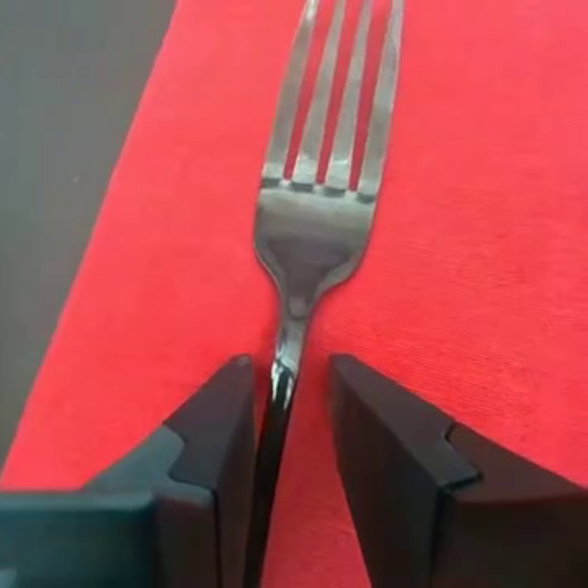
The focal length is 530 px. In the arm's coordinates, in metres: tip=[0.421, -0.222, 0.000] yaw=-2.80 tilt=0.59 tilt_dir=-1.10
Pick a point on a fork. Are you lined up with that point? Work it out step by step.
Fork: pixel (322, 195)
Going straight down, the gripper lands at: (303, 383)
Gap right in the picture ≈ 0.004 m
Gap up in the picture ≈ 0.039 m
Picture right, in the arm's axes = (cos(yaw), sin(yaw)) = (cos(-2.80), sin(-2.80)) = (-0.942, -0.335)
Picture up, in the arm's axes = (-sin(yaw), cos(yaw)) = (0.335, -0.942)
Move = gap right × picture right + gap up × picture up = 0.004 × (-0.942, -0.335) + 0.039 × (0.335, -0.942) = (0.009, -0.038) m
Target = tip + move = (0.421, -0.222) + (0.009, -0.038) = (0.430, -0.260) m
Distance to move = √(0.009² + (-0.038)²) = 0.039 m
Lined up (within 0.02 m)? 0.039 ≥ 0.02, so no
